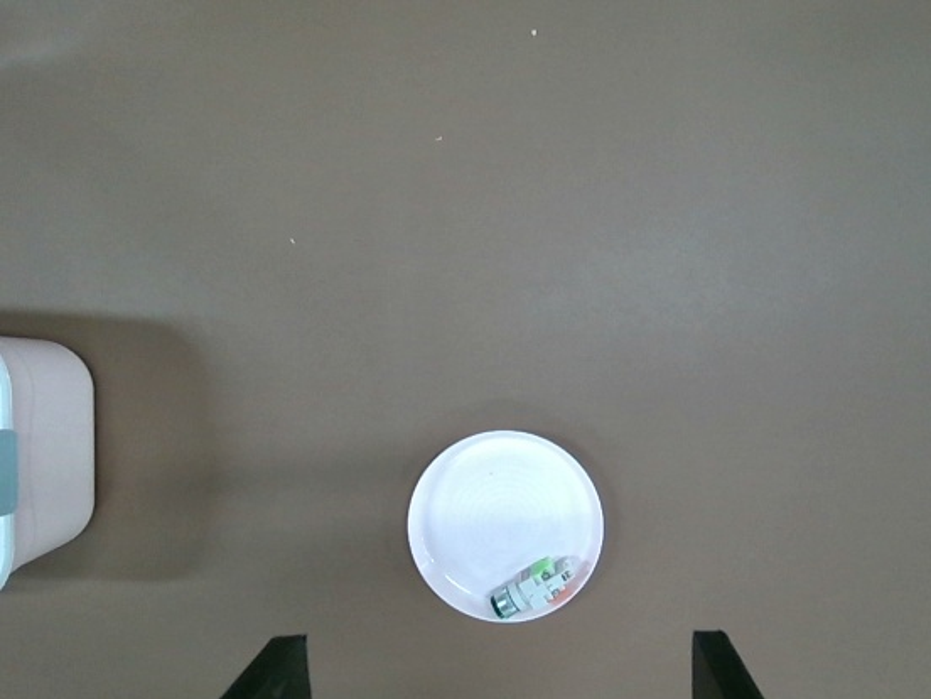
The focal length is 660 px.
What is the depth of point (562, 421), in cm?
62.6
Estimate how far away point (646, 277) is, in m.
0.613
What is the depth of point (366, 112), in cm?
60.4
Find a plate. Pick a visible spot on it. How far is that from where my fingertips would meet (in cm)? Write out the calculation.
Where the fingertips would meet: pixel (500, 645), depth ≈ 16.4 cm
Plate: pixel (503, 502), depth ≈ 63.1 cm
Forward = object depth - fingertip depth = 63.1 - 16.4 = 46.7 cm
Right of the fingertips ≈ -2.8 cm
Down from the fingertips ≈ 3.1 cm
Straight-line distance = √(forward² + right² + down²) = √(46.7² + (-2.8)² + 3.1²) = 46.9 cm
